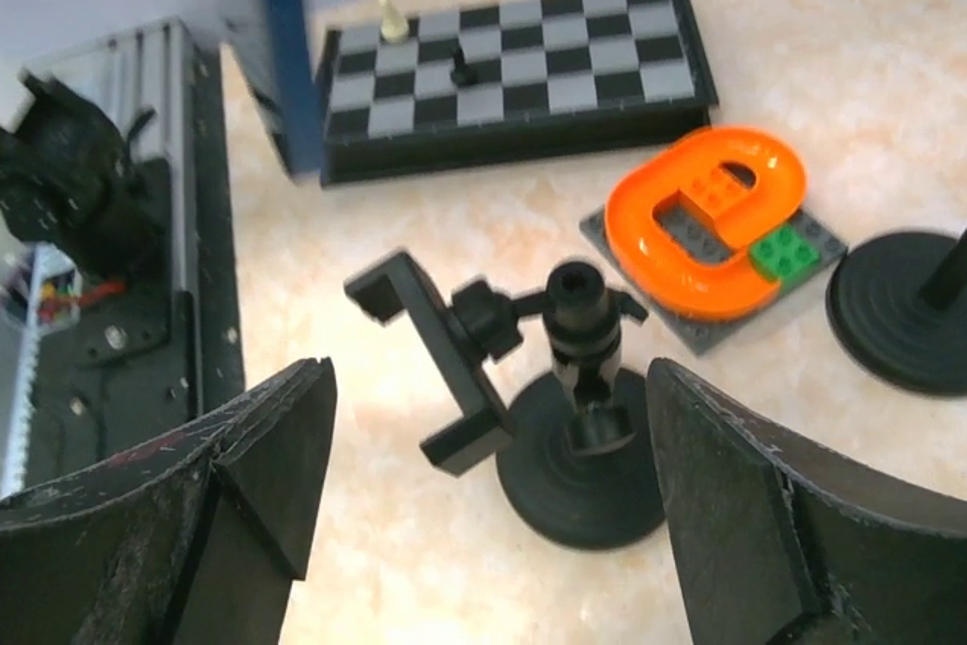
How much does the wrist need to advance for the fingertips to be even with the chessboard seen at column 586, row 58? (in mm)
About 392mm, forward only.
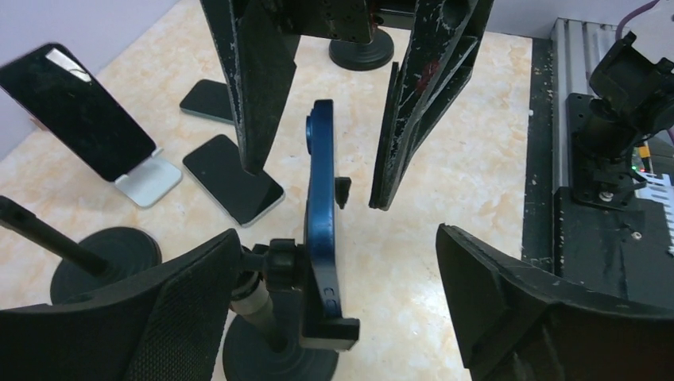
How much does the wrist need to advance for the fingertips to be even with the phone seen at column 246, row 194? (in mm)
About 194mm, forward only.
